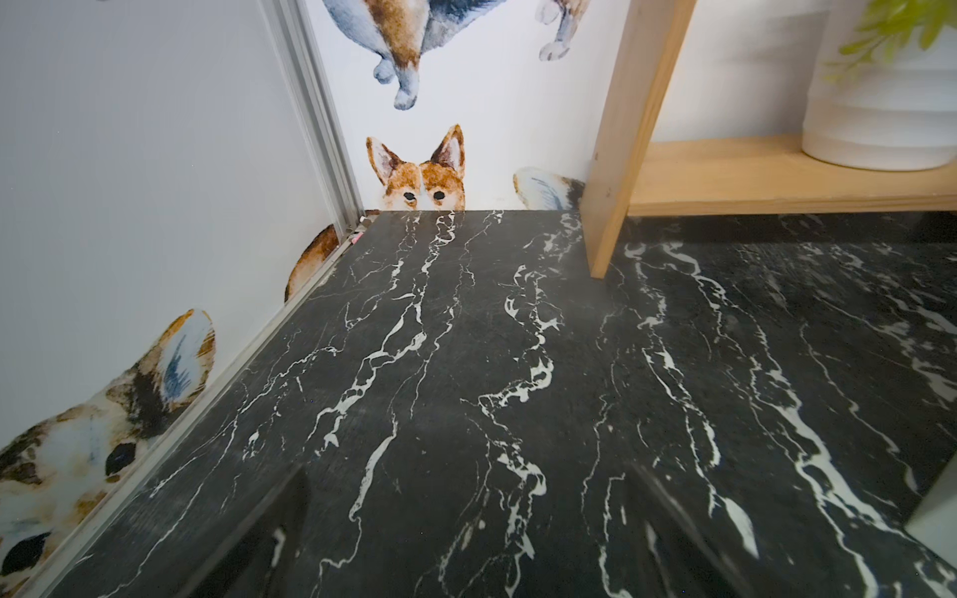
Q1. From the wrist camera view, how far is the white pot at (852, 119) from the fingertips?
A1. 38.8cm away.

